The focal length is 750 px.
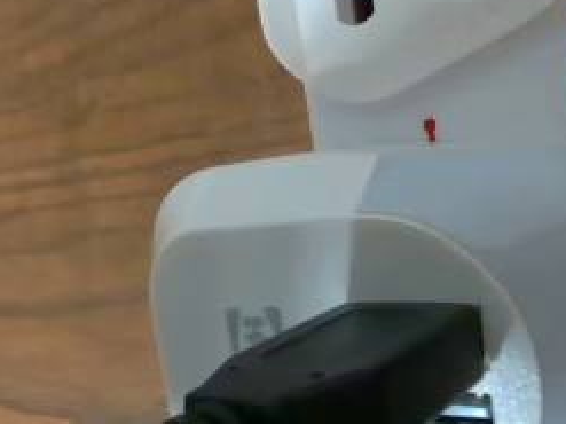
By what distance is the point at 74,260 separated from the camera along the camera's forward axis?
19.6 cm

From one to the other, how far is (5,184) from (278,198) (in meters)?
0.139

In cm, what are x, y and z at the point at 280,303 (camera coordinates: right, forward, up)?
(0.0, 8.8, -1.1)

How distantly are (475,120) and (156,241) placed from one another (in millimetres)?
48

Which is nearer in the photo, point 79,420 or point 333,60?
point 333,60

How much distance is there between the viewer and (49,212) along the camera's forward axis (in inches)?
7.80

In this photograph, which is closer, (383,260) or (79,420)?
(383,260)

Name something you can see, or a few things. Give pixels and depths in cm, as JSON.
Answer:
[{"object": "white plug", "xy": [562, 255], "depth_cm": 7.4}]

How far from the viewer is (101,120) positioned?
0.182 meters

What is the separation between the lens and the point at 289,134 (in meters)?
0.153

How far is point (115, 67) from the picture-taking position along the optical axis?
17.6cm

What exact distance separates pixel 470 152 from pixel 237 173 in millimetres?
30

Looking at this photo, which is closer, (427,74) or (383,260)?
(383,260)

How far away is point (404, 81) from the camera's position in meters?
0.108

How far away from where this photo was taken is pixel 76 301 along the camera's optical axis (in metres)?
0.199

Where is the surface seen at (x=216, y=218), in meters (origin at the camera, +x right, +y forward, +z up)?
(-0.008, 0.094, -0.001)

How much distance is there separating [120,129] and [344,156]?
0.102 metres

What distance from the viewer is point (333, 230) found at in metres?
0.083
